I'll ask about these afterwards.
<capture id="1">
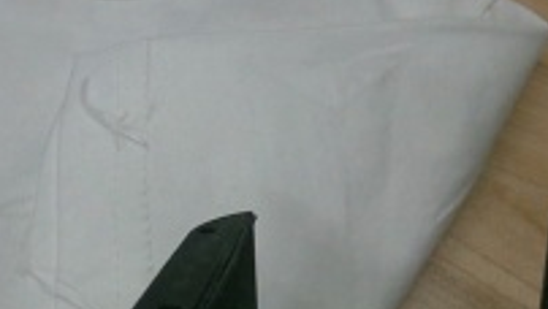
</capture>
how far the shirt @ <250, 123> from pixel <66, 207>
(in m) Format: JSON {"value_m": 0.046}
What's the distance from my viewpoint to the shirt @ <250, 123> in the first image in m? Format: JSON {"value_m": 0.147}
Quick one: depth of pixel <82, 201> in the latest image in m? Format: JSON {"value_m": 0.140}
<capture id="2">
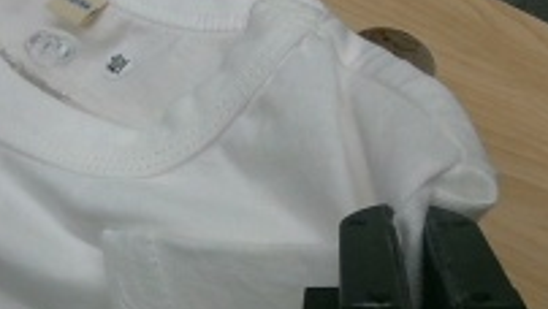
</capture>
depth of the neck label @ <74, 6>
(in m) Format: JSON {"value_m": 0.188}
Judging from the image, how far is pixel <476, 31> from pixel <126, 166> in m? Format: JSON {"value_m": 0.247}
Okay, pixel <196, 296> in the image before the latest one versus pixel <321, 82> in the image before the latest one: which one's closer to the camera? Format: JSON {"value": "pixel <196, 296> in the image before the latest one"}
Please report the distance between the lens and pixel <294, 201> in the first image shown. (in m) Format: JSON {"value_m": 0.136}
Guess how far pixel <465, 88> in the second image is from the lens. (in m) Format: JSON {"value_m": 0.306}
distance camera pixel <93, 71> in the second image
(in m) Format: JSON {"value_m": 0.177}
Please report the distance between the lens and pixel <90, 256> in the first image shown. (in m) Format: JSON {"value_m": 0.134}
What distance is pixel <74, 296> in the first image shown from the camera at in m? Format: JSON {"value_m": 0.130}
